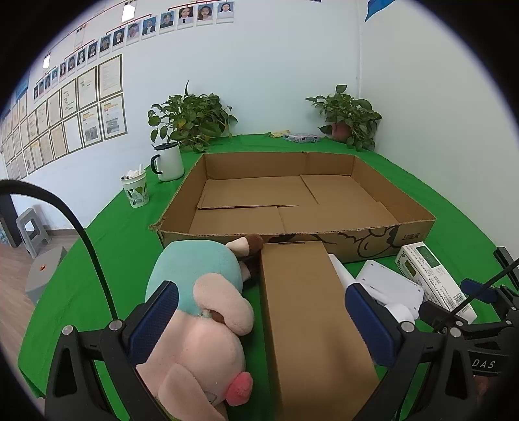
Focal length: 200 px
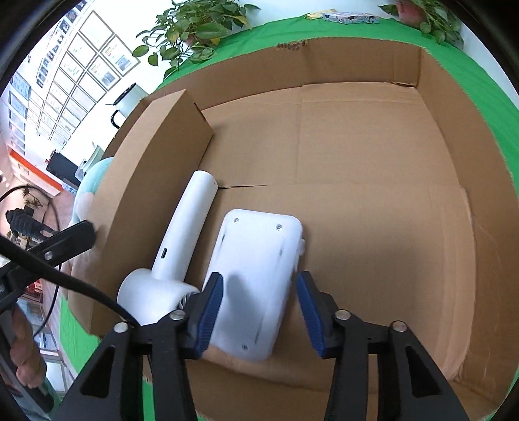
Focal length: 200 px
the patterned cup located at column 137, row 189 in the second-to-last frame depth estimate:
41 cm
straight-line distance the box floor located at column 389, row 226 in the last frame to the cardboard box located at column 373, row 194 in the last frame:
3 cm
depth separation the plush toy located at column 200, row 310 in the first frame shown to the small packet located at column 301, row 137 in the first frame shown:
86 cm
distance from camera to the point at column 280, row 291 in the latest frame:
12 cm
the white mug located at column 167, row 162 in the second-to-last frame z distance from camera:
53 cm
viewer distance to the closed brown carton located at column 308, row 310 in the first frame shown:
17 cm
